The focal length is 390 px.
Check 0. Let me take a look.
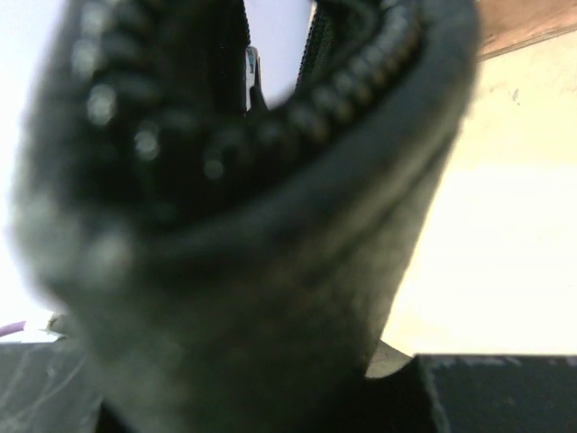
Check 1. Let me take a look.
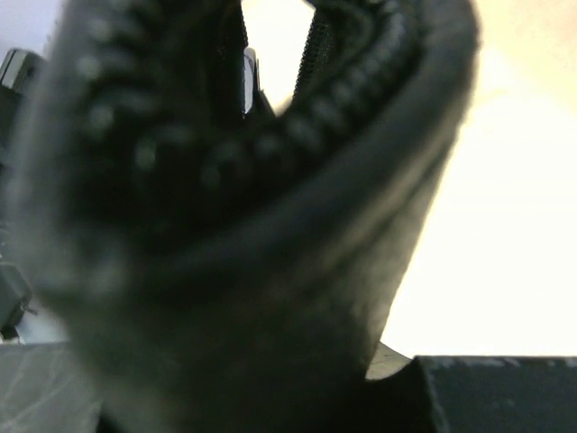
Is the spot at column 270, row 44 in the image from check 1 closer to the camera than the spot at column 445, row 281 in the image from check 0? no
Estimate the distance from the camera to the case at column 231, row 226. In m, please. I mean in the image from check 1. ~0.049 m
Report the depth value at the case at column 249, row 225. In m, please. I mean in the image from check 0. ~0.048 m
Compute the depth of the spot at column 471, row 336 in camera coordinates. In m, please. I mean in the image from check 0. ~0.368 m
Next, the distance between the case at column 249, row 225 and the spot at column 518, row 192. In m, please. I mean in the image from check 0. ~0.369 m
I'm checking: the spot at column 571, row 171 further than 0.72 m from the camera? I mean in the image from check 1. no
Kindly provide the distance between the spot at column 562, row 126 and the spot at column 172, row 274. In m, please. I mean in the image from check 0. ~0.379 m
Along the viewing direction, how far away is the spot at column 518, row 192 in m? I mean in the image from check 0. ~0.352 m
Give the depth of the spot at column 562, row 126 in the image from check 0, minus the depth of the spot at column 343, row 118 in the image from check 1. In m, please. 0.275 m
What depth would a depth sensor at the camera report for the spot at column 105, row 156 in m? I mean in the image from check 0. ~0.049 m
